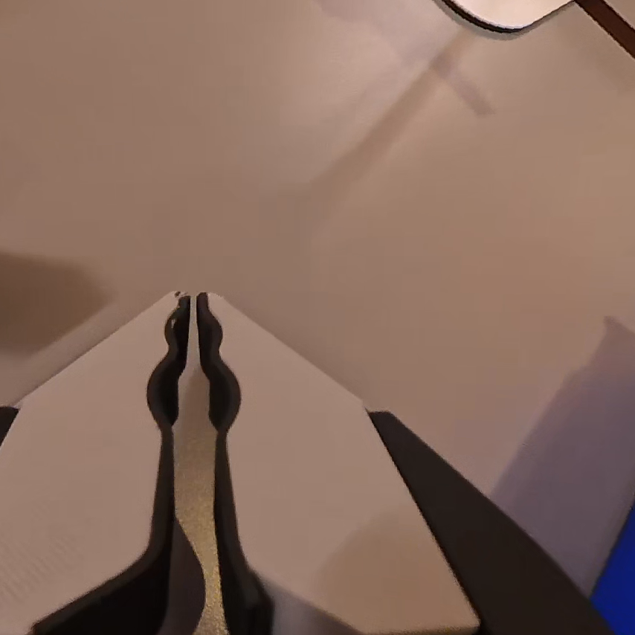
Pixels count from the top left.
From where this photo was taken, how far away is the spot at (432, 538)?
Roughly 78 mm

From where this photo was taken, how far away is the spot at (605, 77)?
Roughly 321 mm

From where this photo was taken, how far away is the spot at (219, 194)?
Roughly 197 mm

